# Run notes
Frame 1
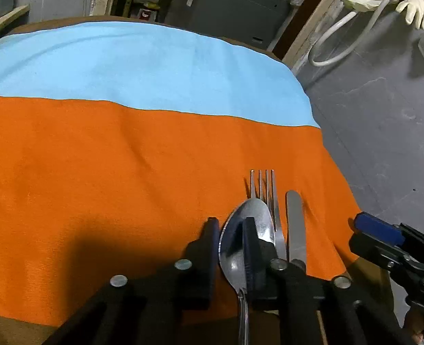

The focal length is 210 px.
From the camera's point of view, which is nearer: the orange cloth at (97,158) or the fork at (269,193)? orange cloth
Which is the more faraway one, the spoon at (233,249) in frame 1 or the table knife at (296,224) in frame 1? table knife
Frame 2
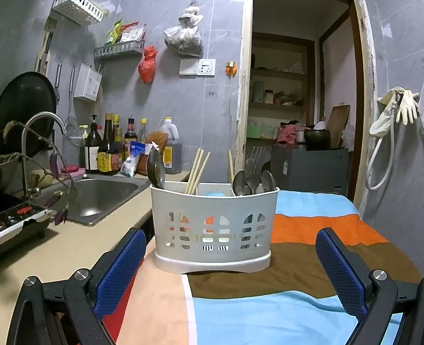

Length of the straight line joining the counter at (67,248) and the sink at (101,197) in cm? 52.6
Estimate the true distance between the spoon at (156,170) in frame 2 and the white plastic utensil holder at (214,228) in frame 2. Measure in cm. 11.8
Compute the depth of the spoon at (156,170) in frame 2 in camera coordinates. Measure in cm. 30.0
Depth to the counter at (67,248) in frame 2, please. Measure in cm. 29.5
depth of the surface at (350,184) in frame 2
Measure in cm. 106.3
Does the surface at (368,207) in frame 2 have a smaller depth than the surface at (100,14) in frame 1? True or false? false
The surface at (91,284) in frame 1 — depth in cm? 7.8
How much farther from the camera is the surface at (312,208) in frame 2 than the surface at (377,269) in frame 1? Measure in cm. 39.9
